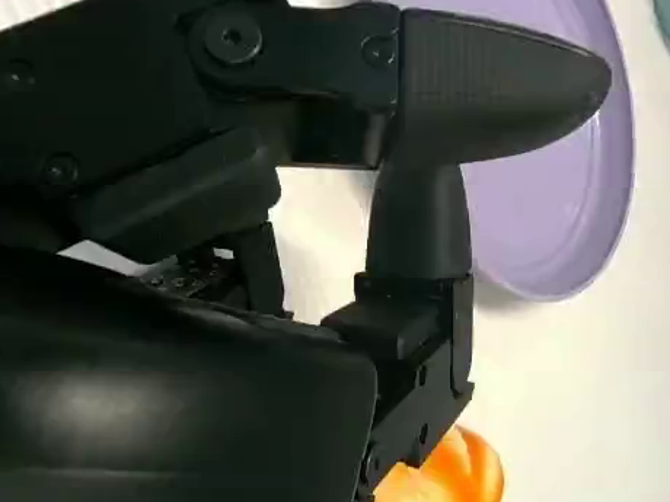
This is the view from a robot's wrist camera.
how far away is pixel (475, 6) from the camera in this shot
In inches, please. 10.3 in
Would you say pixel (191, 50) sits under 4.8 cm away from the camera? no
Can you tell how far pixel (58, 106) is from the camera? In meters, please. 0.067 m
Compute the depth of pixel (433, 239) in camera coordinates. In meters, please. 0.121 m
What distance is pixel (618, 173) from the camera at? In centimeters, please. 31.7 cm
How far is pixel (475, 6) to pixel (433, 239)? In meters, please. 0.188 m
